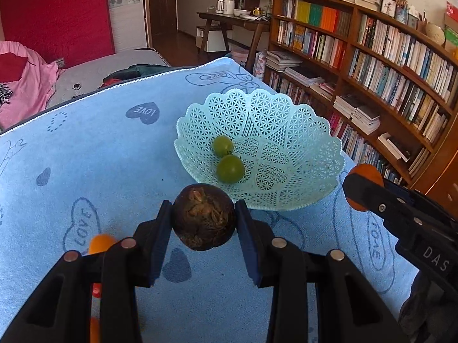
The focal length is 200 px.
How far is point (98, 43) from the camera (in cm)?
224.4
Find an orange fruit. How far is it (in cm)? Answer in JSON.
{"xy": [101, 243], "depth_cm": 16.5}
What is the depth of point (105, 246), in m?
0.16
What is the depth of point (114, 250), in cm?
7.2
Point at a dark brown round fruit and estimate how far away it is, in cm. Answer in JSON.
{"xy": [203, 221], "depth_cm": 10.6}
